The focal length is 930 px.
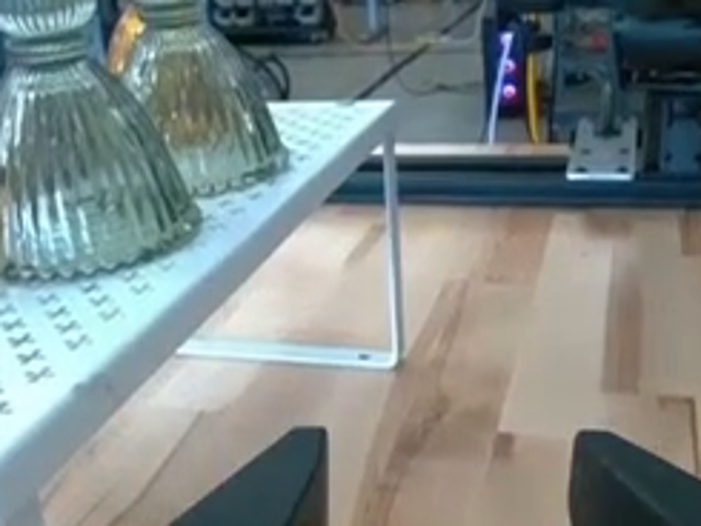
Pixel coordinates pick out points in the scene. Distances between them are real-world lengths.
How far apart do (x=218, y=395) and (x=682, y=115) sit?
408 millimetres

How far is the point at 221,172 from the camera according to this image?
329mm

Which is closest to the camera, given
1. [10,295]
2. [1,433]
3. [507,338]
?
[1,433]

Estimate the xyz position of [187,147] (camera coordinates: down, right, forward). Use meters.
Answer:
(-0.040, -0.057, 0.326)

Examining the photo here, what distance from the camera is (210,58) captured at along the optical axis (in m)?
0.336

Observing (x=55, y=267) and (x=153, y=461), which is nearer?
(x=55, y=267)

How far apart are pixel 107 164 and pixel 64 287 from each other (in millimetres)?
38

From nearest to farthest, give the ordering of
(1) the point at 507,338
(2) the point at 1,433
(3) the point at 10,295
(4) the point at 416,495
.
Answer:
1. (2) the point at 1,433
2. (3) the point at 10,295
3. (4) the point at 416,495
4. (1) the point at 507,338

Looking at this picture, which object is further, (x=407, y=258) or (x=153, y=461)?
(x=407, y=258)

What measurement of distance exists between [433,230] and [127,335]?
48.4cm

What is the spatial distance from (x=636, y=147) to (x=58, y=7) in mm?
587

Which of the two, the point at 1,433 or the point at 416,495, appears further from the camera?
the point at 416,495

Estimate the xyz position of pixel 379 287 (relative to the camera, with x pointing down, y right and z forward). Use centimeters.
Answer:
(1.6, 1.8, 59.0)

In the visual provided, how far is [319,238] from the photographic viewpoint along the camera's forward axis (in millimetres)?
682

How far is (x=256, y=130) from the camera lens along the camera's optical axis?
0.341m

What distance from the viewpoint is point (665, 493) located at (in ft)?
0.278

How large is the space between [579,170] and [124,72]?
0.478m

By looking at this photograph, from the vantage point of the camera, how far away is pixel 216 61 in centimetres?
33.7

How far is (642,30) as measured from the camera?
64.9 centimetres

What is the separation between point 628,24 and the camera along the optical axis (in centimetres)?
65.1

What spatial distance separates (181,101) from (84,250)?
3.39 inches

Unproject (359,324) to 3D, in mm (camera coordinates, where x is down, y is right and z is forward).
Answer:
(36, 5, 542)

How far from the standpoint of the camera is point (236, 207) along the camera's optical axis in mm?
311
